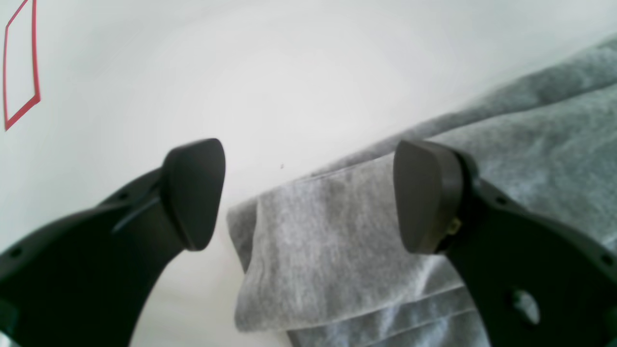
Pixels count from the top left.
is the spot at x=421, y=85 behind the spot at x=63, y=116 depth-wise
Write 1 for yes and 0 for no.
=> 0
What's the camera's distance to the spot at x=548, y=309 (metres)? Round it. Just the number.
=> 0.05
Which of these two is further from the camera: the spot at x=374, y=243, the spot at x=224, y=47?
=> spot at x=224, y=47
Distance of the spot at x=372, y=127 from the lens (metres)? Round it. Just the number.
=> 0.17
In the actual world, the spot at x=421, y=85 is how far from the spot at x=548, y=309 (metres)? Round it. Just the number.
=> 0.14
How far from the camera would you say the spot at x=593, y=97 is (metres)? Round it. Just the number.
=> 0.14
The spot at x=63, y=116 and the spot at x=593, y=97: distance (metres)? Round it. Just the number.
=> 0.40
